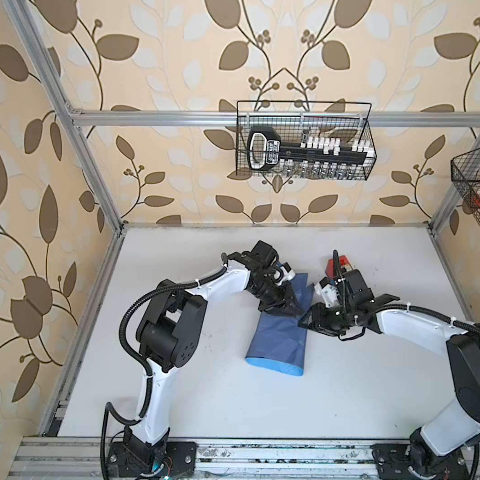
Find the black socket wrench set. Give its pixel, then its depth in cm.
(314, 157), 84.7 cm
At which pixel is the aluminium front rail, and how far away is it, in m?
(37, 461), 0.764 m
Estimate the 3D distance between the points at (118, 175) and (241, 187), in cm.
40.3
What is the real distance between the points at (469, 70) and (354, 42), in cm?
31.7
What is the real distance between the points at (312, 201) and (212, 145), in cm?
39.7
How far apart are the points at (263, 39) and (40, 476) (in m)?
1.122
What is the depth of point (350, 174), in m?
0.899
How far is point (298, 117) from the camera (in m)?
0.916
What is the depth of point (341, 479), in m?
0.735
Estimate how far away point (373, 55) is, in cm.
82.4
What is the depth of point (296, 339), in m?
0.866
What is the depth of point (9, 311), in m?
0.739
